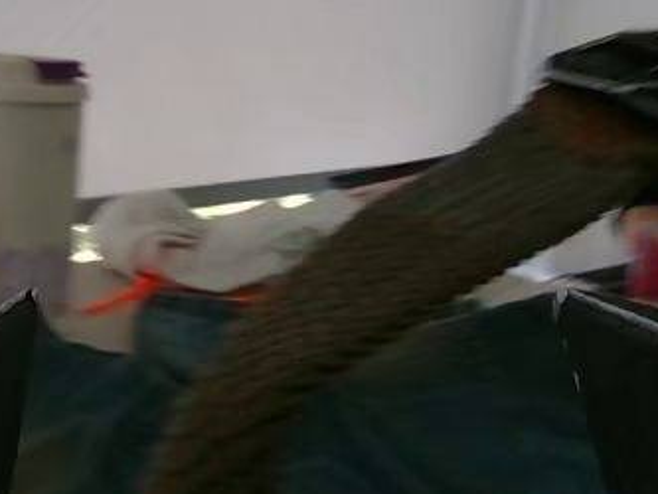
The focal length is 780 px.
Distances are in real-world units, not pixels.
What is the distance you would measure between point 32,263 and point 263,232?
227mm

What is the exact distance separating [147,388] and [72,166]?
0.563 feet

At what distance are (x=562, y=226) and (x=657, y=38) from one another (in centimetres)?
5.8

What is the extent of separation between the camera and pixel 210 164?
0.95 metres

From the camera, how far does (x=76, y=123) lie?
0.49m

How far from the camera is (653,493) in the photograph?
0.08 meters

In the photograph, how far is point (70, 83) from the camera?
482mm

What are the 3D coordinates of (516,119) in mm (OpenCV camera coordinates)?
(43, -30, 188)

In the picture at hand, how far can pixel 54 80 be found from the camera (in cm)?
47.5

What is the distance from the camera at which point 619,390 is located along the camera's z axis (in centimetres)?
9.3

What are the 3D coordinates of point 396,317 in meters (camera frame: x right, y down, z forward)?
(0.012, 0.014, 0.151)

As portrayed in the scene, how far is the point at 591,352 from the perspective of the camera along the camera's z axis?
0.10 meters

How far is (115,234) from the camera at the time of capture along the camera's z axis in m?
0.67

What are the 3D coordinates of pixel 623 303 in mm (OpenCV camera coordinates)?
(35, 7, 98)

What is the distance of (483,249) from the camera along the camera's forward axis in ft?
0.53

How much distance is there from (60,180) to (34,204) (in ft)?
0.07
